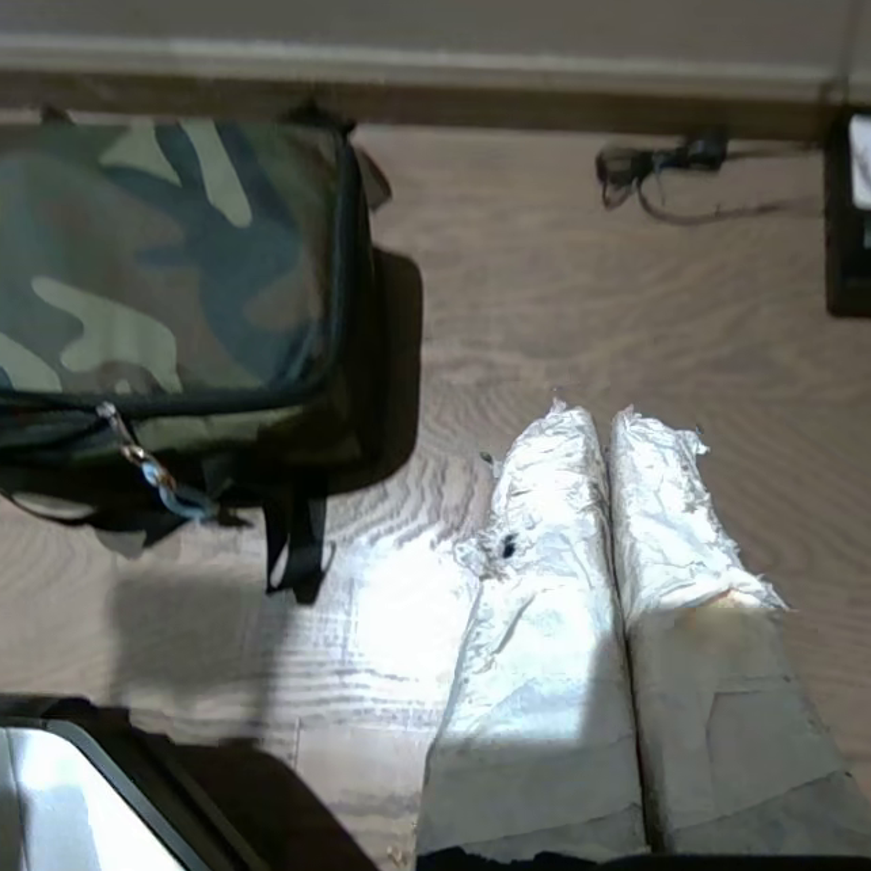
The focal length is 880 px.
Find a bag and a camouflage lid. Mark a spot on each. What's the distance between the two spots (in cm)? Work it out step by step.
Bag: at (97, 327), depth ≈ 52.6 cm
Camouflage lid: at (79, 259), depth ≈ 53.1 cm
Gap in the image plane ≈ 4.4 cm
Depth gap = 53.1 − 52.6 = 0.5 cm
Straight-line distance = √(gap in the image plane² + depth gap²) = √(4.4² + 0.5²) = 4.4 cm
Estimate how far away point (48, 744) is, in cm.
39.3
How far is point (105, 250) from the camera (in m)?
0.531
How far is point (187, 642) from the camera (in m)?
0.655
